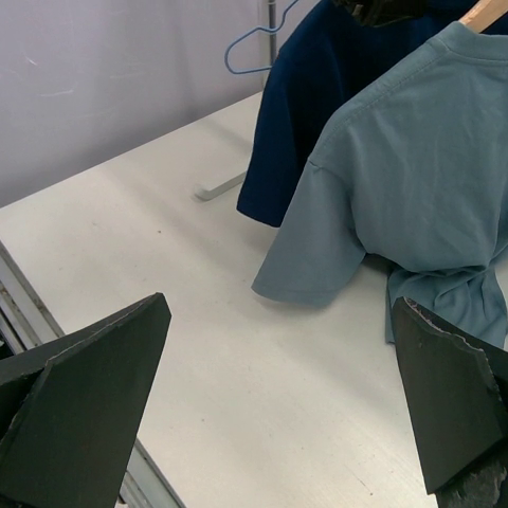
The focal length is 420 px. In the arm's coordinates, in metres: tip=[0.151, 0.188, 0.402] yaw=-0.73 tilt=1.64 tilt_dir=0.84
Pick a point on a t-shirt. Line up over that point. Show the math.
T-shirt: pixel (450, 161)
Going straight down, the gripper lands: below the picture
Offset right in the picture ≈ 0.177 m
Offset up in the picture ≈ 0.303 m
Picture right, in the arm's axes = (cos(yaw), sin(yaw)) = (cos(-0.73), sin(-0.73)) = (0.745, -0.667)
Picture up, in the arm's axes = (-sin(yaw), cos(yaw)) = (0.667, 0.745)
Move = offset right * picture right + offset up * picture up = 0.177 * (0.745, -0.667) + 0.303 * (0.667, 0.745) = (0.334, 0.108) m
New position = tip + move = (0.151, 0.188) + (0.334, 0.108) = (0.485, 0.296) m
Length of the move = sqrt(0.334^2 + 0.108^2) = 0.351 m
Lined up before moving (within 0.02 m)? 0.351 >= 0.02, so no
